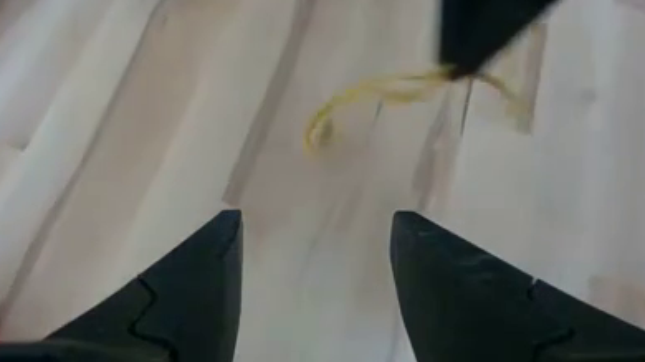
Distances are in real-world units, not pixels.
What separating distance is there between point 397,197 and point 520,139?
0.093 metres

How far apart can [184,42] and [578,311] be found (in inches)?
13.48

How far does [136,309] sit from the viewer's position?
64 millimetres

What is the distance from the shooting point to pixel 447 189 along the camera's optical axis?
1.123 feet

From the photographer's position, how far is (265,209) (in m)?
0.326

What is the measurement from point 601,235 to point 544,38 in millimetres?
145

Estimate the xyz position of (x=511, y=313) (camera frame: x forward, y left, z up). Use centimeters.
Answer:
(6.9, -2.3, -1.6)

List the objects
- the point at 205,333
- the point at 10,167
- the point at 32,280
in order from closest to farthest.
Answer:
the point at 205,333 < the point at 32,280 < the point at 10,167

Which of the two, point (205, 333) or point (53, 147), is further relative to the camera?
point (53, 147)

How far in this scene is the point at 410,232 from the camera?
0.325 feet

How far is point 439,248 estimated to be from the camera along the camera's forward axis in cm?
8.9

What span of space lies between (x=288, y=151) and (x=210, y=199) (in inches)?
2.28

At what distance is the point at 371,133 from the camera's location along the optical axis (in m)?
0.352

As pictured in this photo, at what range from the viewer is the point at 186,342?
6.1cm

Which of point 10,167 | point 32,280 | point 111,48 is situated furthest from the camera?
point 111,48

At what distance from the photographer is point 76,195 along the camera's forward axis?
0.317 meters

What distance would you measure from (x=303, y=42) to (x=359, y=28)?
4.3cm

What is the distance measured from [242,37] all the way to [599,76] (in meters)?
0.251

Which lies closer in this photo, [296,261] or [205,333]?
[205,333]

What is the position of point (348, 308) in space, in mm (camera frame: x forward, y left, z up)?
(309, -13, -71)

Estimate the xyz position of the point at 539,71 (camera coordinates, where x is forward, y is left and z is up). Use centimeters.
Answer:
(38.2, -15.0, 7.7)

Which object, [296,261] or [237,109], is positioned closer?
[296,261]

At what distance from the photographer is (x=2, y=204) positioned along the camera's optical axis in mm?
310
